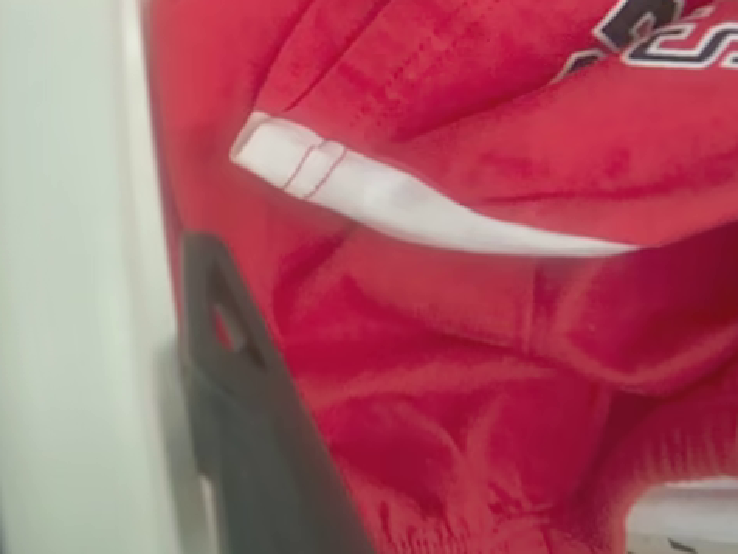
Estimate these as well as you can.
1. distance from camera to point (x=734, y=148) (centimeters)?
17.7 centimeters
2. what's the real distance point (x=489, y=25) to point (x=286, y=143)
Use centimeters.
5.2 centimeters
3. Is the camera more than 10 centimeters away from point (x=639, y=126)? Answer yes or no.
Yes
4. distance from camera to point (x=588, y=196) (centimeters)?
17.2 centimeters
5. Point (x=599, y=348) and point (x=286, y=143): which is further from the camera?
Point (x=599, y=348)
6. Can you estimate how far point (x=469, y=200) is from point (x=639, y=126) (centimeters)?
3.9 centimeters
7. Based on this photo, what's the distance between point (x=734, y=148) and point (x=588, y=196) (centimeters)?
3.2 centimeters
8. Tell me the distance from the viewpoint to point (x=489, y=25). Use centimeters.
17.5 centimeters
